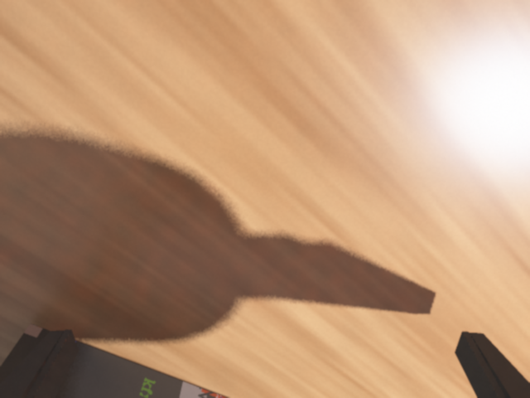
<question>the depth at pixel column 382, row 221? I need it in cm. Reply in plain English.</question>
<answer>Relative to the camera, pixel column 382, row 221 sits at a depth of 10.7 cm.</answer>
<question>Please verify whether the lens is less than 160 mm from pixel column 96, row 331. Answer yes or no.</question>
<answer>yes</answer>
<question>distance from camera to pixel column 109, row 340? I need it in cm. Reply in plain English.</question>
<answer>Relative to the camera, pixel column 109, row 340 sits at a depth of 13.2 cm.</answer>
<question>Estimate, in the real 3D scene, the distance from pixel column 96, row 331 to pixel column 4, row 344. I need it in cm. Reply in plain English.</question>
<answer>A string stretched from pixel column 96, row 331 to pixel column 4, row 344 would measure 3.4 cm.</answer>
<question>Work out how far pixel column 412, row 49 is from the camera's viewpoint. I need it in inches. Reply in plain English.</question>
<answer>From where the picture was taken, pixel column 412, row 49 is about 3.3 in away.</answer>
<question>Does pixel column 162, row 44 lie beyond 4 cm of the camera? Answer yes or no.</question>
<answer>yes</answer>
